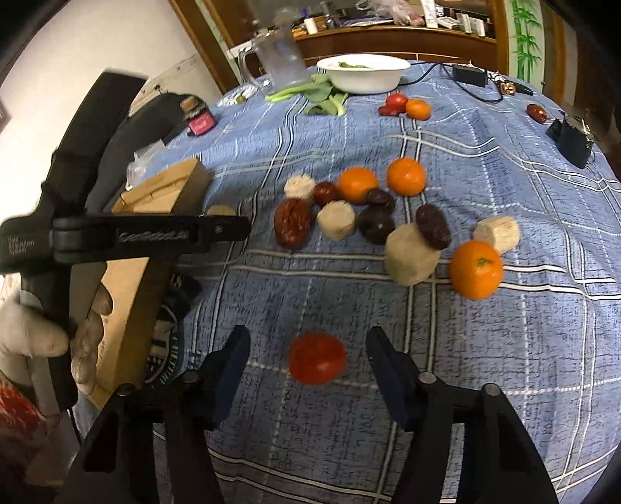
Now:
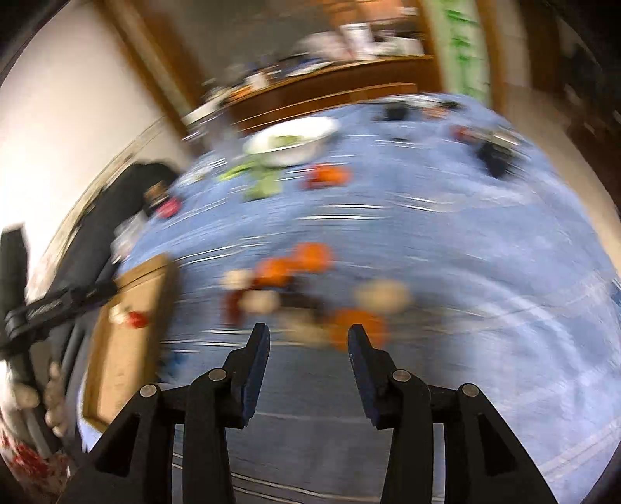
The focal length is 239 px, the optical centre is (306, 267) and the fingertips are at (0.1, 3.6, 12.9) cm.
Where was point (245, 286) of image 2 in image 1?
[306, 195]
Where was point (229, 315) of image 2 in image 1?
[278, 229]
